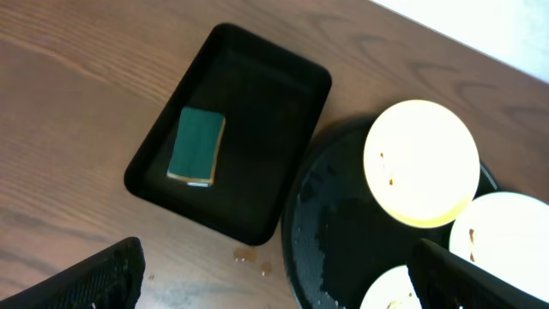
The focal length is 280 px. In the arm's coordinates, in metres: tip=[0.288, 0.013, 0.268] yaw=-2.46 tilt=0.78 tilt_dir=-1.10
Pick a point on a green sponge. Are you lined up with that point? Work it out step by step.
Green sponge: at (196, 146)
Going straight down, the gripper lands at: (231, 243)
Offset right in the image: about -0.051 m
Offset up in the image: about 0.116 m
Image right, in the arm's axes = (cos(yaw), sin(yaw)) = (cos(-2.46), sin(-2.46)) = (-0.777, -0.630)
Image up, in the arm's axes = (-sin(yaw), cos(yaw)) = (0.630, -0.777)
Move = offset right * image right + offset up * image up = -0.051 * (-0.777, -0.630) + 0.116 * (0.630, -0.777) = (0.113, -0.058) m
New position = tip + move = (0.288, 0.013) + (0.113, -0.058) = (0.401, -0.045) m
Length of the move = sqrt(0.113^2 + (-0.058)^2) = 0.127 m
Lined up (within 0.02 m)? 0.127 >= 0.02, so no
